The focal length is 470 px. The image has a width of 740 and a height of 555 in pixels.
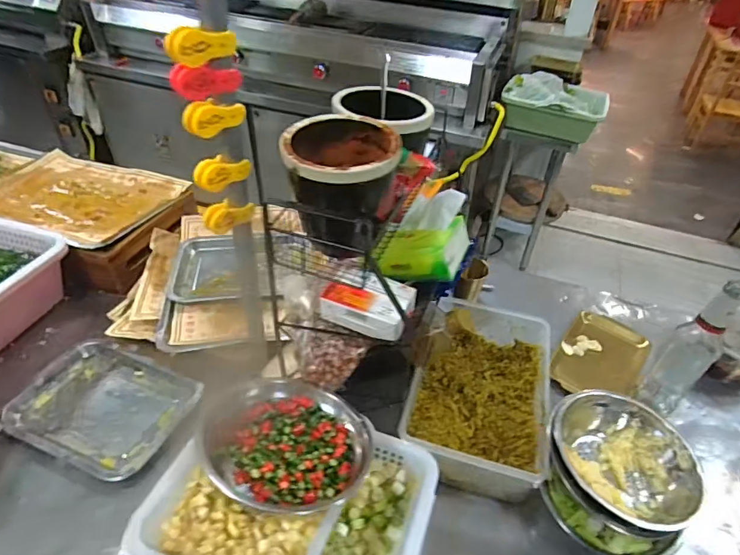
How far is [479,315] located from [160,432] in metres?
0.537

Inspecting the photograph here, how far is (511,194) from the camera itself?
2046 millimetres

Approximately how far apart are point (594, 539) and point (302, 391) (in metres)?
0.401

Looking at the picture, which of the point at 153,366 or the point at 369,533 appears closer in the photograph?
the point at 369,533

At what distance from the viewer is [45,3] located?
1895 mm

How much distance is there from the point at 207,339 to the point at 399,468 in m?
0.389

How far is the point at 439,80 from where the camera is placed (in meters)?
1.581

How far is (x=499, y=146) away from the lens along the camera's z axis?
2.039 meters

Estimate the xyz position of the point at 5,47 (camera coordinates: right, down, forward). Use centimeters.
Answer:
(-149.5, -94.7, 205.4)

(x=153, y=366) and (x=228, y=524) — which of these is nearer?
(x=228, y=524)

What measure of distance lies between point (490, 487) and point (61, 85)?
226.5cm

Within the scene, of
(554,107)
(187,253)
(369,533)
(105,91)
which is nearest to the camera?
(369,533)

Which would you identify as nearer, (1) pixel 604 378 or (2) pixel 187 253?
(1) pixel 604 378

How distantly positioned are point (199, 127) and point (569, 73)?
1.722 metres

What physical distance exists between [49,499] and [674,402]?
35.96 inches

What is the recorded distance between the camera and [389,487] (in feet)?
1.973

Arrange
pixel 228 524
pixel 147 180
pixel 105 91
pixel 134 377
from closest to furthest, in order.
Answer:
pixel 228 524 → pixel 134 377 → pixel 147 180 → pixel 105 91

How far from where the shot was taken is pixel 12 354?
814 millimetres

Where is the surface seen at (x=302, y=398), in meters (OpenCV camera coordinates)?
(-0.082, 0.150, 0.592)

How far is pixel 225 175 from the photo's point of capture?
52.1 centimetres

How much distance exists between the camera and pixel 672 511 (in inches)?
21.73

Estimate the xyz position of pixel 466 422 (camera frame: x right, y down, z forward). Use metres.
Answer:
(0.150, 0.221, 0.714)

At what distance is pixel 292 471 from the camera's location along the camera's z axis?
1.731ft
